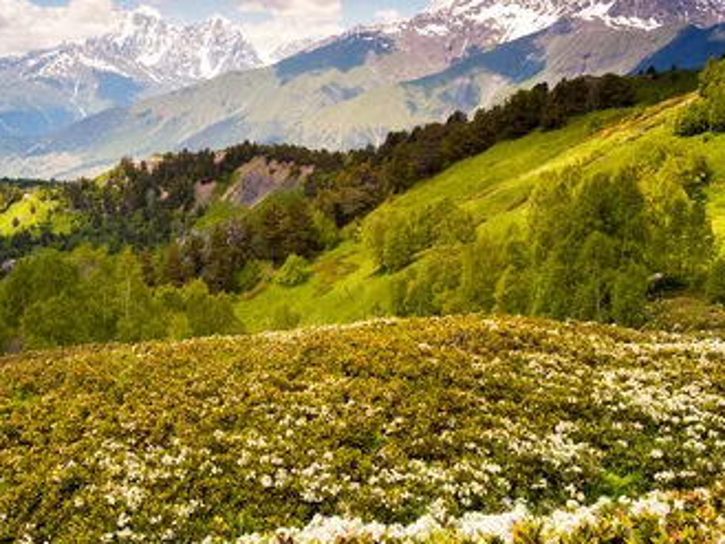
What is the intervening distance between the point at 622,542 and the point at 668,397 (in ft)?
42.2

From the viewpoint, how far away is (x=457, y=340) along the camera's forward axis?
2279 centimetres

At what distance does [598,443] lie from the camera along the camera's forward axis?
16097 mm

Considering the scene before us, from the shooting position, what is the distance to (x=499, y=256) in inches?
2520

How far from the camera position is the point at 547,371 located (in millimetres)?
20078

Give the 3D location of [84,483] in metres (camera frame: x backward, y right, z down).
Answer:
(-14.32, -6.65, 5.01)

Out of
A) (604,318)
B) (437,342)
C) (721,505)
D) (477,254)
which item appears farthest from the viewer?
(477,254)

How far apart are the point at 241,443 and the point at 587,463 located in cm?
810

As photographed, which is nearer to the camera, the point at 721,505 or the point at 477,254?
the point at 721,505

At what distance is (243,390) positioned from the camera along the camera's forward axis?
1890 centimetres

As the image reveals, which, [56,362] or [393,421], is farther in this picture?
[56,362]

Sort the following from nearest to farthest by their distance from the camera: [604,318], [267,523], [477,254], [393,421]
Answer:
[267,523] < [393,421] < [604,318] < [477,254]

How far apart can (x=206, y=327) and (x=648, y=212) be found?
1863 inches

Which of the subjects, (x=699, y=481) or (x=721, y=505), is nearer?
(x=721, y=505)

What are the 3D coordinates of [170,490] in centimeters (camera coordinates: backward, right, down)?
(-1386, -439, 490)

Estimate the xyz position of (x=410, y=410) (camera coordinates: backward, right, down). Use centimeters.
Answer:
(-1708, 120, 368)

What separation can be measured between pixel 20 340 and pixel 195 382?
4956 centimetres

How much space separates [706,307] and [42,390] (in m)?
40.7

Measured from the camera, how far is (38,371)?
22982 mm

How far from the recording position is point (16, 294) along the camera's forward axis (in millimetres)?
64409

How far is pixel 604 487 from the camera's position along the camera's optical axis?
14301 millimetres

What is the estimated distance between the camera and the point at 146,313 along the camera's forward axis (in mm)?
69700

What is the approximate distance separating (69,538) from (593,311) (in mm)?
39528
